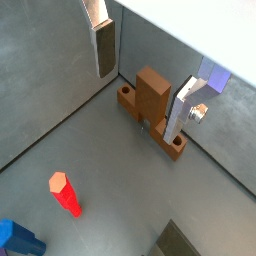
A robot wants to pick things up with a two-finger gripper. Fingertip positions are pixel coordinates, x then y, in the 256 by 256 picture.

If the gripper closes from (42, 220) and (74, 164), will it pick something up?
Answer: Yes

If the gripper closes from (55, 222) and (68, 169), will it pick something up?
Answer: Yes

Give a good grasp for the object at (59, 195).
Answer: [[50, 209], [78, 179]]

